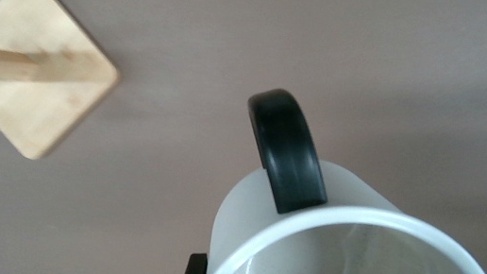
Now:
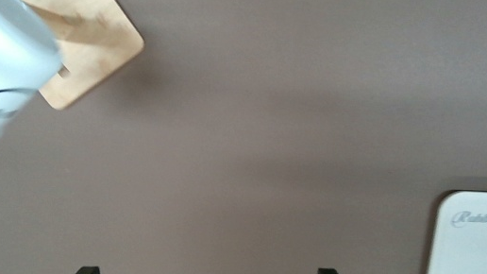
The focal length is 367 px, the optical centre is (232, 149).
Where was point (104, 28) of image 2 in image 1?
[71, 62]
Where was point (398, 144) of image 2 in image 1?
[455, 164]
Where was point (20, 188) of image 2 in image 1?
[4, 250]
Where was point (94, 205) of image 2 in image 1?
[85, 265]
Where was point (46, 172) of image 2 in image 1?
[29, 230]
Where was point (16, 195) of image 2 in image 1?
[1, 258]
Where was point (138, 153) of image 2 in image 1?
[126, 202]
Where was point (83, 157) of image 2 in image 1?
[66, 211]
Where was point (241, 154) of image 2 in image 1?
hidden
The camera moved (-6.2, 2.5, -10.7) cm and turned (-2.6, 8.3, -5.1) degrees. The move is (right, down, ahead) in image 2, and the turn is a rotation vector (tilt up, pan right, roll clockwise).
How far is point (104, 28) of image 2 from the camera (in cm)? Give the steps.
Same point in image 1: (71, 62)
Lens distortion: small
Without the rotation = (71, 62) rotated by (2.6, -8.3, 5.1) degrees = (10, 19)
Disparity in x = 10 - 104 = -94 px
Pixels from centre = 10 - 232 = -222 px
Depth = (focal length · move right - pixels from centre · move ahead) / disparity = (367 · (-6.2) - (-222) · (-10.7)) / (-94) = (-2275.4 - 2375.4) / (-94) = -4650.8 / (-94) = 49.5 cm
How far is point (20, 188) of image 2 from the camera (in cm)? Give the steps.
Same point in image 1: (4, 250)
Lens distortion: small
Without the rotation = (4, 250) rotated by (2.6, -8.3, 5.1) degrees = (-83, 217)
Disparity in x = -83 - 20 = -103 px
Pixels from centre = -83 - 232 = -315 px
Depth = (focal length · move right - pixels from centre · move ahead) / disparity = (367 · (-6.2) - (-315) · (-10.7)) / (-103) = (-2275.4 - 3370.5) / (-103) = -5645.9 / (-103) = 54.8 cm
